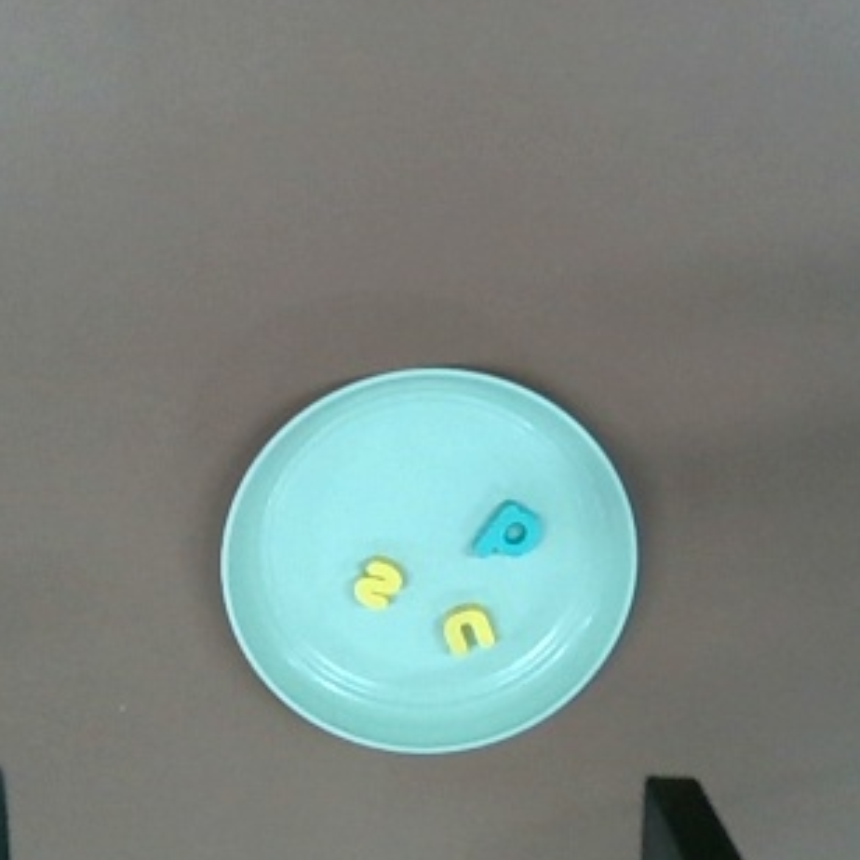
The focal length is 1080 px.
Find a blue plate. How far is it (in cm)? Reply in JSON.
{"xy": [428, 557], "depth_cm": 53.6}
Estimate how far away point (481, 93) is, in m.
0.479
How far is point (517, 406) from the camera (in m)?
0.505
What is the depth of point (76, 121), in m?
0.477
